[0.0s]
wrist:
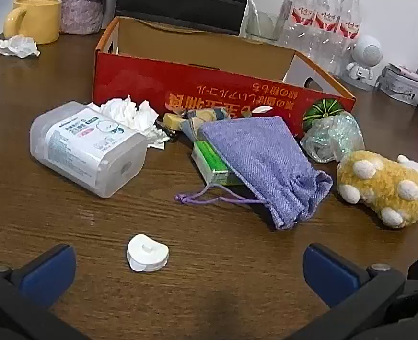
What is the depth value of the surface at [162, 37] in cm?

57.9

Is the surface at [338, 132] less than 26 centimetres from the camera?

No

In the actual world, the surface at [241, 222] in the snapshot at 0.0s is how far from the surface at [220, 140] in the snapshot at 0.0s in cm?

8.4

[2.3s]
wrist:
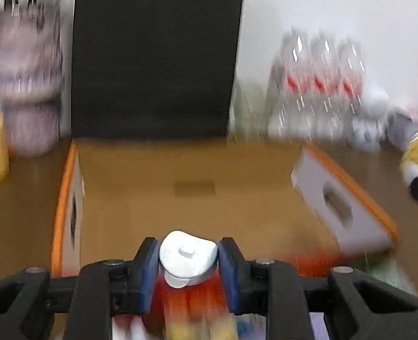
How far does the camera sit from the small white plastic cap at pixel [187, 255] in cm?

14.0

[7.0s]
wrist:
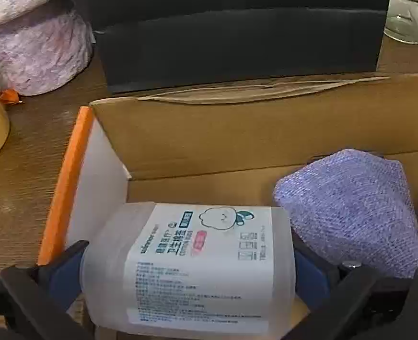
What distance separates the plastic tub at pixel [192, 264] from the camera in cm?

13.3

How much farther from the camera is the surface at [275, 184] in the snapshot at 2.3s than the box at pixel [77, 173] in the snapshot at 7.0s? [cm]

36.5

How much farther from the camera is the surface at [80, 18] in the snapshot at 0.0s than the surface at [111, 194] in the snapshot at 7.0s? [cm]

43.9

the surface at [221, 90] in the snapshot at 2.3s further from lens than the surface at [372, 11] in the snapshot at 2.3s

No

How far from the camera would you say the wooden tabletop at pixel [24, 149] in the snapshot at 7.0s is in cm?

28.5

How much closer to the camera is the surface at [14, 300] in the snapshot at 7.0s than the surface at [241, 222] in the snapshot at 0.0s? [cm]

22.4

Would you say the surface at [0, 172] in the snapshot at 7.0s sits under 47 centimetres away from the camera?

Yes

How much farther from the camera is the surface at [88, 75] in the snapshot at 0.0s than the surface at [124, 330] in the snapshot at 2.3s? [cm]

22.2

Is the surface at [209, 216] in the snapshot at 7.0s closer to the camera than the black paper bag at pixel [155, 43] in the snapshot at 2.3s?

Yes

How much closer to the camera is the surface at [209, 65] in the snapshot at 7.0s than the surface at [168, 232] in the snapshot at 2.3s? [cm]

11.7

